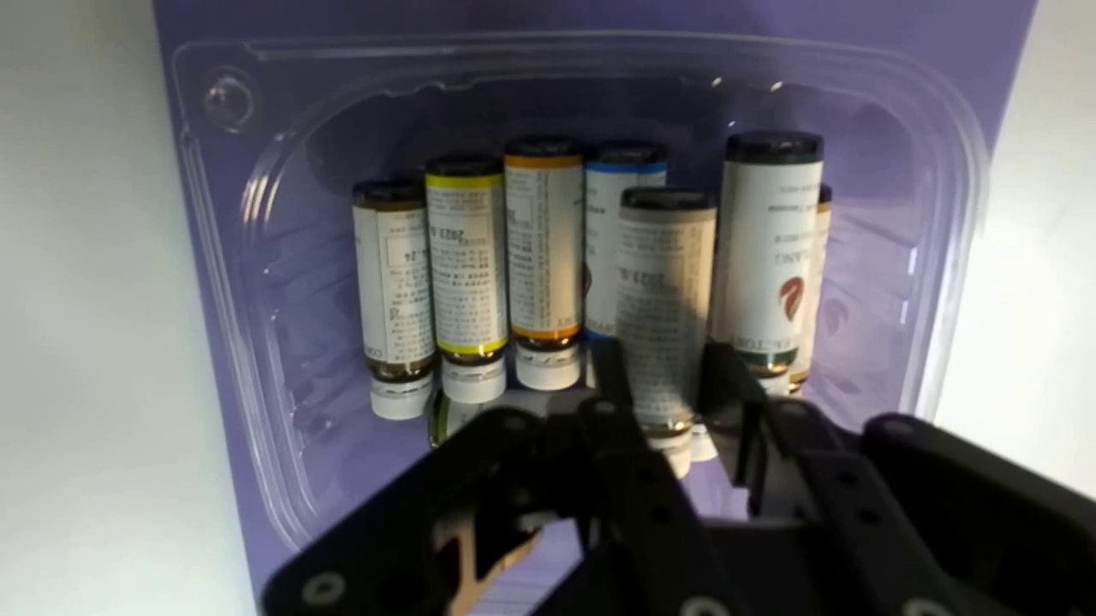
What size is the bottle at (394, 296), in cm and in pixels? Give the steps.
True size ≈ 7.9 cm
Endpoints: (387, 182), (403, 418)
Size in the image = √((403 - 387)² + (418 - 182)²) = 237 px
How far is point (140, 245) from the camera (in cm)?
22.4
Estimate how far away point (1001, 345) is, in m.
0.207
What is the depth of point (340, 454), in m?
0.243
